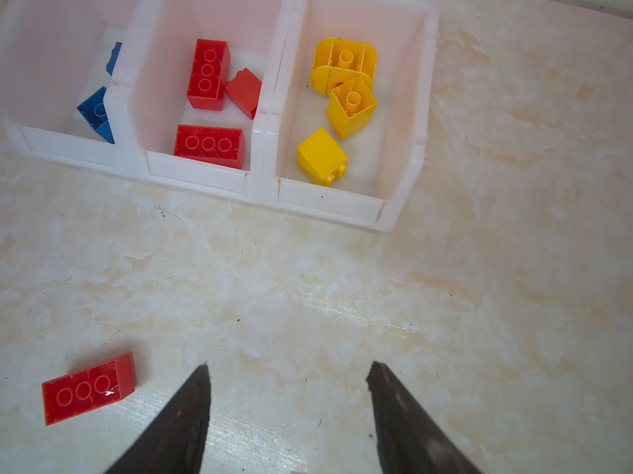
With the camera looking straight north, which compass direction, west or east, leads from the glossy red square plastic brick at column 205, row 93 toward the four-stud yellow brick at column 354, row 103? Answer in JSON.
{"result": "east"}

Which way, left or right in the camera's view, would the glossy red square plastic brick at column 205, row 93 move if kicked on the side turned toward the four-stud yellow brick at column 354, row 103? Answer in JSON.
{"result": "left"}

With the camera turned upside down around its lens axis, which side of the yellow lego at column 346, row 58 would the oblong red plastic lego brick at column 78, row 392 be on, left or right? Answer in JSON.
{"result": "right"}

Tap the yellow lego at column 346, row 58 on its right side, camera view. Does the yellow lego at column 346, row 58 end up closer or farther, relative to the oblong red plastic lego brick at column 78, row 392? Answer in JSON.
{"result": "closer"}

